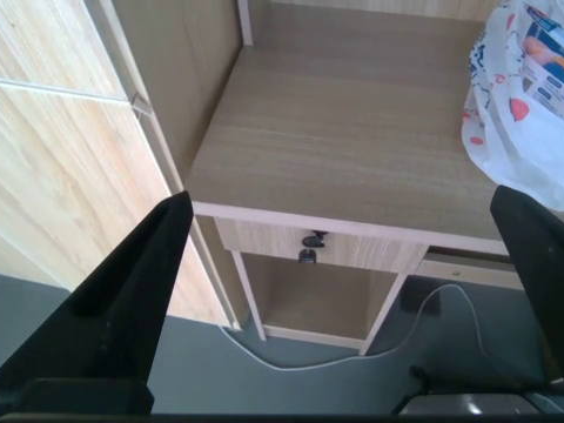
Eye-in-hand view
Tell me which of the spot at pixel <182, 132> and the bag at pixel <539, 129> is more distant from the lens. The spot at pixel <182, 132>
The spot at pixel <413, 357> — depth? 102 centimeters
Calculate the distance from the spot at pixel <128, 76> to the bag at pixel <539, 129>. 44 centimeters
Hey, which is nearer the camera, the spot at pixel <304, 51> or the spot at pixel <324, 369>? The spot at pixel <304, 51>
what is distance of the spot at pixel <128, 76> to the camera 40 centimeters
